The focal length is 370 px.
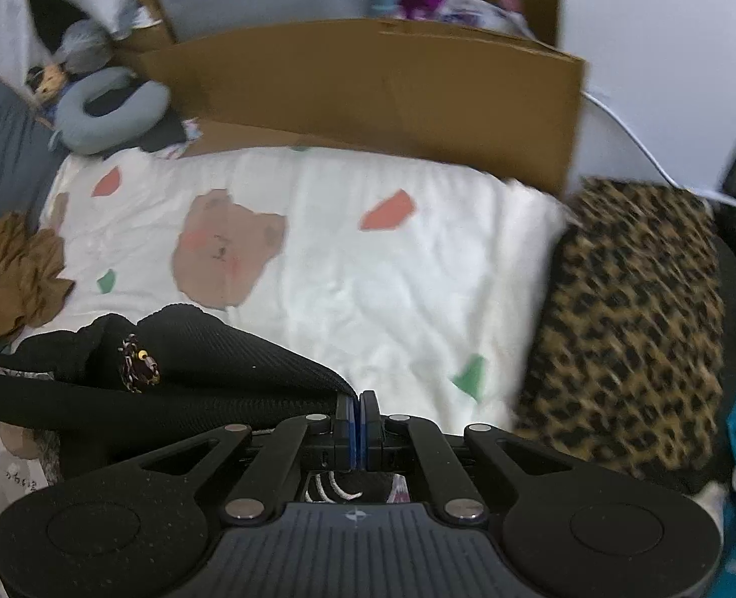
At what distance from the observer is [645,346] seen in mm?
248

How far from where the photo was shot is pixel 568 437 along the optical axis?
257 mm

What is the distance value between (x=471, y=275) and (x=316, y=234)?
0.641ft

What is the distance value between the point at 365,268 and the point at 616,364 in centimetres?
27.7

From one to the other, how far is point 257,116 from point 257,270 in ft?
1.304

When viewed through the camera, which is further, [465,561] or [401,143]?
[401,143]

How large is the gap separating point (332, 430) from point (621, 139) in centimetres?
43.2

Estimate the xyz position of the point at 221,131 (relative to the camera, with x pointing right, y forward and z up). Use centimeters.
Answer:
(-30.8, 69.9, 35.8)

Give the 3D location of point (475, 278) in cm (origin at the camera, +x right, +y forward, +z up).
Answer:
(11.2, 38.2, 2.1)

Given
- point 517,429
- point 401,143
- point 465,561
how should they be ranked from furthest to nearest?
1. point 401,143
2. point 517,429
3. point 465,561

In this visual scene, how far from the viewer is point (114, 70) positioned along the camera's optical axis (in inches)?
24.80

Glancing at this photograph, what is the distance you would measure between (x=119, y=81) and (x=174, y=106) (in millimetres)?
168

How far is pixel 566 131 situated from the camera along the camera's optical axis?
347 mm

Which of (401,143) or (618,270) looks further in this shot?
(401,143)

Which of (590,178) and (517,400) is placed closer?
(517,400)

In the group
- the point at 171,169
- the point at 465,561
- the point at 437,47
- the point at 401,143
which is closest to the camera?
the point at 465,561

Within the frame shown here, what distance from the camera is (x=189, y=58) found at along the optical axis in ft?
1.925

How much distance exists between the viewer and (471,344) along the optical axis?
340 millimetres

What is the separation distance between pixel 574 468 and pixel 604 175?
1.403 feet

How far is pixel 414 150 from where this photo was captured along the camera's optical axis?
0.513 metres

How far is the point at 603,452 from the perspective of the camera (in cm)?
23.9

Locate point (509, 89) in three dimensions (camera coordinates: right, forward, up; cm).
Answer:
(15.3, 33.8, 22.6)

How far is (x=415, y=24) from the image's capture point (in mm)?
362
